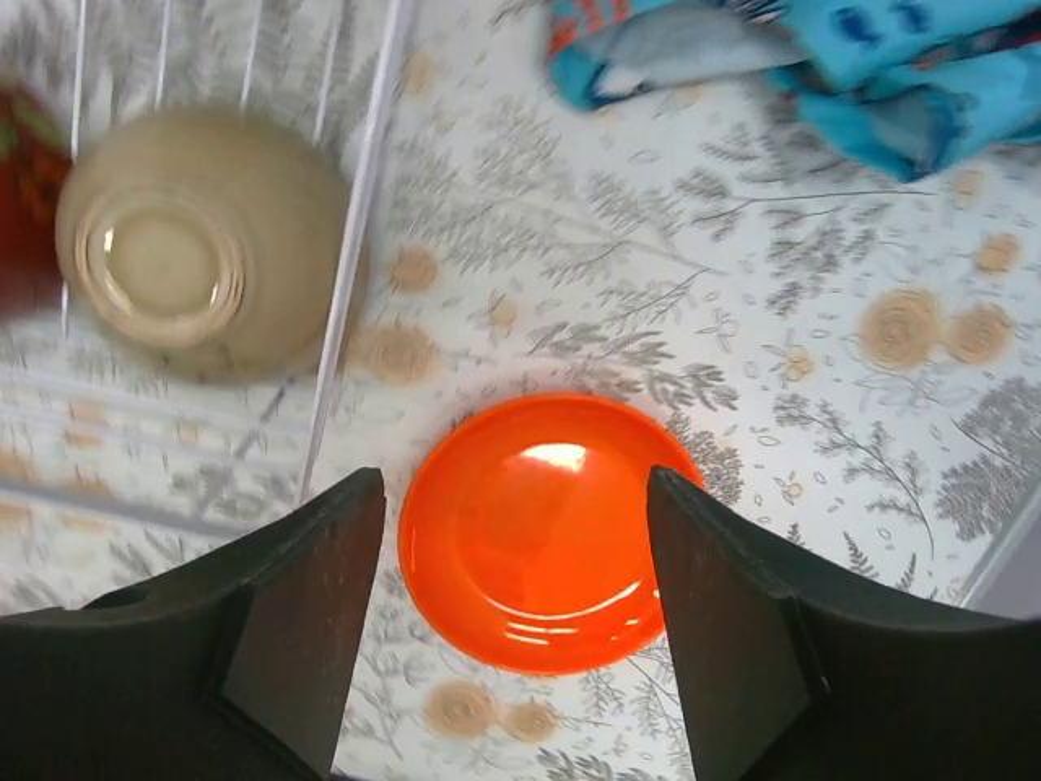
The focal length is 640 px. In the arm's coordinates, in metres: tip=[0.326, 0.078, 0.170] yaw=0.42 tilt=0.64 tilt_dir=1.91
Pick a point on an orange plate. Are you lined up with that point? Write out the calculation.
Orange plate: pixel (526, 549)
Spot straight below the gripper: (500, 360)
Gap right in the image ≈ 0.012 m
Gap up in the image ≈ -0.096 m
Image right, in the arm's axes = (cos(yaw), sin(yaw)) = (cos(0.42), sin(0.42)) = (0.913, 0.408)
Image up, in the arm's axes = (-sin(yaw), cos(yaw)) = (-0.408, 0.913)
Move = gap right · image right + gap up · image up = 0.012 · (0.913, 0.408) + (-0.096) · (-0.408, 0.913) = (0.050, -0.083) m
Goal = tip + move = (0.326, 0.078) + (0.050, -0.083) = (0.376, -0.005) m
Distance to move = √(0.050² + (-0.083)²) = 0.097 m
Lined up (within 0.02 m)? 0.097 ≥ 0.02, so no
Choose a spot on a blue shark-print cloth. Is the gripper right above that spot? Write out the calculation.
Blue shark-print cloth: pixel (908, 85)
Spot straight below the gripper: (500, 360)
Gap right in the image ≈ 0.143 m
Gap up in the image ≈ 0.108 m
Image right, in the arm's axes = (cos(yaw), sin(yaw)) = (cos(0.42), sin(0.42)) = (0.913, 0.408)
Image up, in the arm's axes = (-sin(yaw), cos(yaw)) = (-0.408, 0.913)
Move = gap right · image right + gap up · image up = 0.143 · (0.913, 0.408) + 0.108 · (-0.408, 0.913) = (0.086, 0.157) m
Goal = tip + move = (0.326, 0.078) + (0.086, 0.157) = (0.412, 0.235) m
Distance to move = √(0.086² + 0.157²) = 0.179 m
Lined up (within 0.02 m)? 0.179 ≥ 0.02, so no
